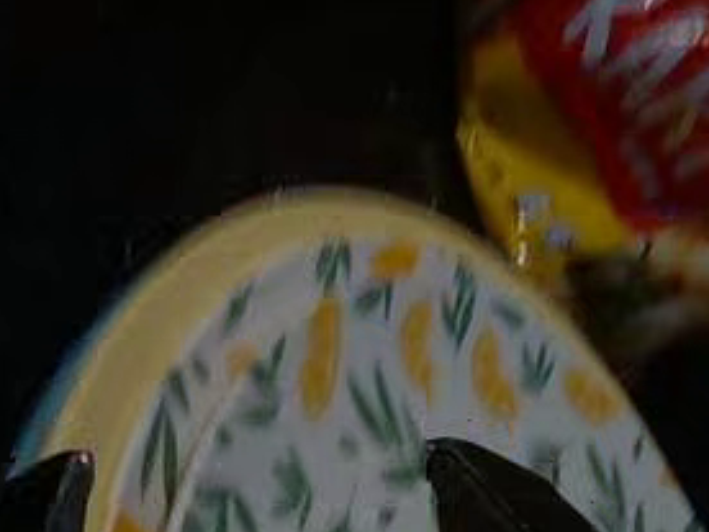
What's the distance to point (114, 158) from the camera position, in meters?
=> About 0.190 meters from the camera.
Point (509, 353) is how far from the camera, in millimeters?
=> That's 216 millimeters.
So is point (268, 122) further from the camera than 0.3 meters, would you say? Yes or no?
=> no
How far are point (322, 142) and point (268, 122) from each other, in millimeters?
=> That's roughly 20 millimeters.
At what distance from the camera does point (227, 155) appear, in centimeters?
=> 22.1 centimeters.
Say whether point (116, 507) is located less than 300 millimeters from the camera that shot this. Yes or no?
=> yes
